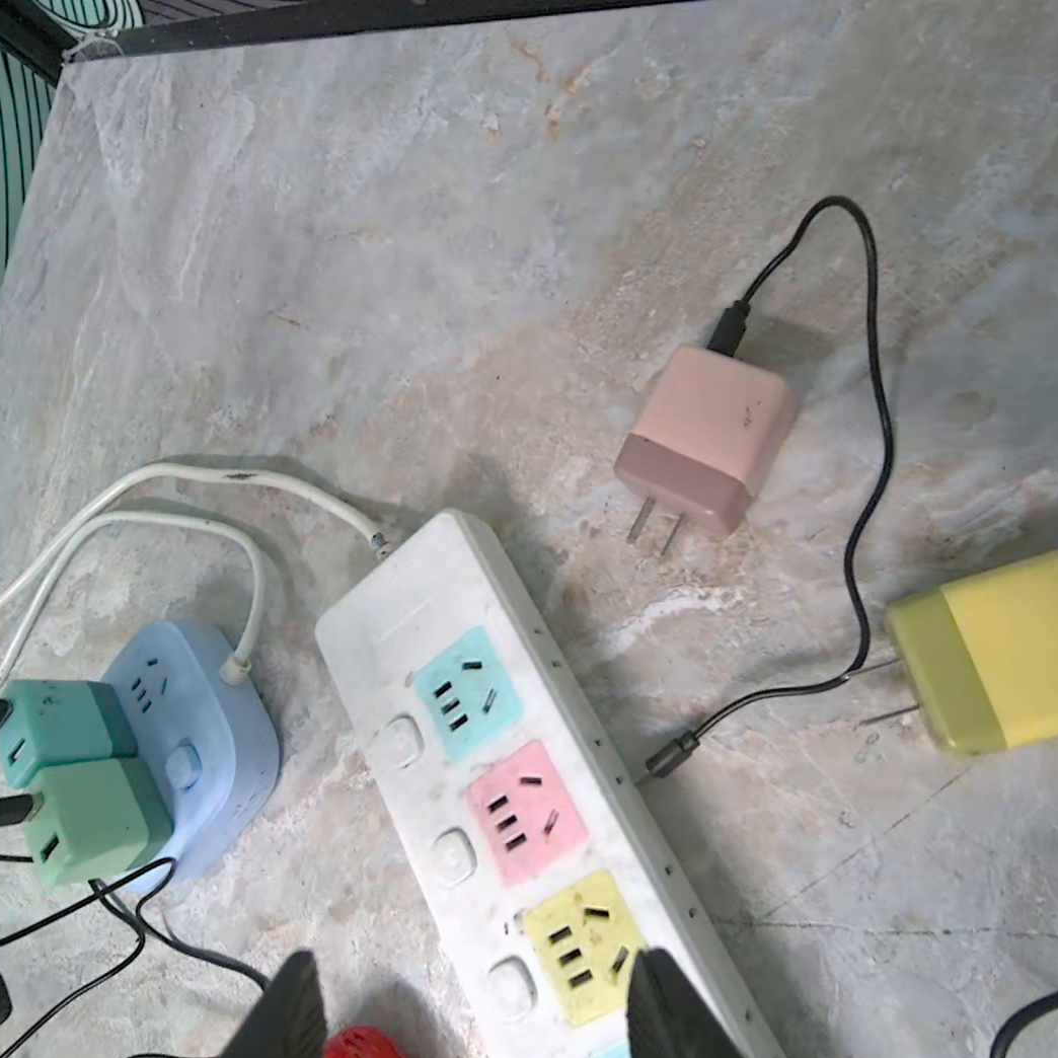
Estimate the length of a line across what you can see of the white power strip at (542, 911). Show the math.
Real size ≈ 8.0 cm
Endpoints: (452, 962), (666, 844)
Size in the image = √((666 - 452)² + (962 - 844)²) = 244 px
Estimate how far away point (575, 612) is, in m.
0.256
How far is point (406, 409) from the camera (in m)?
0.304
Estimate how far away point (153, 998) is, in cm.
33.1
